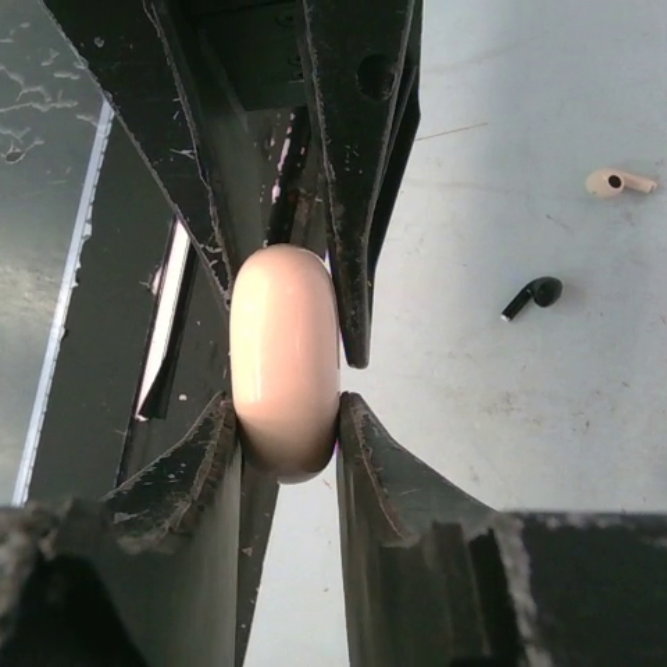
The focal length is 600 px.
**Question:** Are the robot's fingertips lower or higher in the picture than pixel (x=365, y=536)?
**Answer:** Higher.

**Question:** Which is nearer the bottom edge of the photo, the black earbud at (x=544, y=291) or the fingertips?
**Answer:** The fingertips.

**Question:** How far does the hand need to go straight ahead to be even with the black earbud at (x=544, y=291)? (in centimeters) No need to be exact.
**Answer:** Approx. 12 centimeters.

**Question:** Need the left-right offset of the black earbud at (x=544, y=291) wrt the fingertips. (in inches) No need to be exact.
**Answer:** Right by 5 inches.

